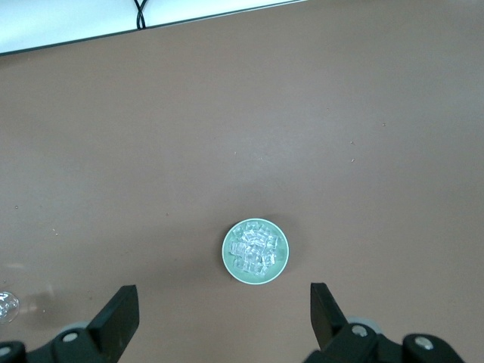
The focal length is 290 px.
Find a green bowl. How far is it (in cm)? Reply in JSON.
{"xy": [246, 277], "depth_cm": 59.5}
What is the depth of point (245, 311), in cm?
64.4
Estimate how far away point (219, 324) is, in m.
0.644
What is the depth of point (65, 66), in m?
0.626
